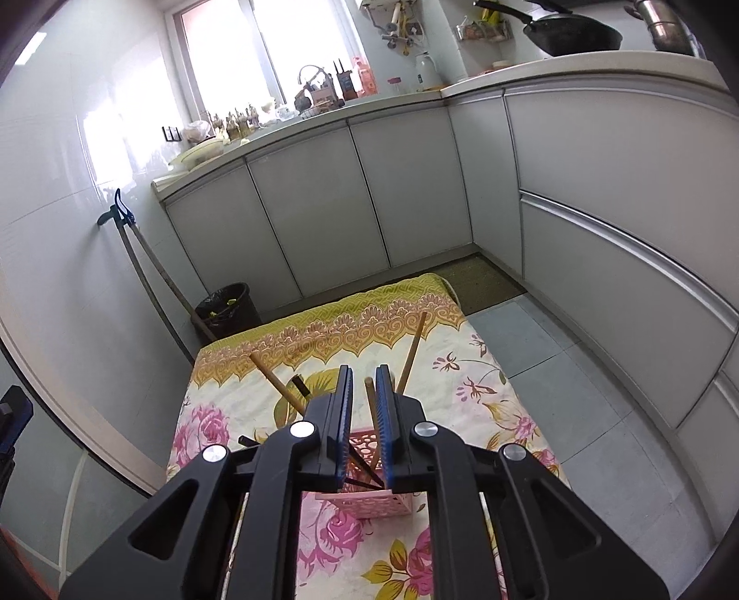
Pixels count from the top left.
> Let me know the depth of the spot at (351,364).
488 millimeters
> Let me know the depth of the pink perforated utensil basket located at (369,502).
223 millimeters
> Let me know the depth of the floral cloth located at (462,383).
388 millimeters
